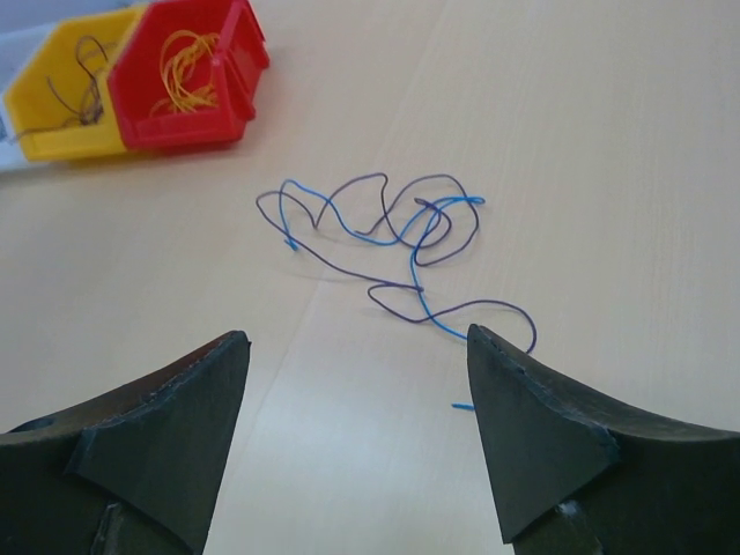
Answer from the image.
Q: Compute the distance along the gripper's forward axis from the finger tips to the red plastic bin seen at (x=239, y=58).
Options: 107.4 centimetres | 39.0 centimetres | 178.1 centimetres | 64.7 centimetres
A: 39.0 centimetres
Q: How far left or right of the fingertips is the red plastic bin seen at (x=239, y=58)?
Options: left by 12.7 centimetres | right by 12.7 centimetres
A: left by 12.7 centimetres
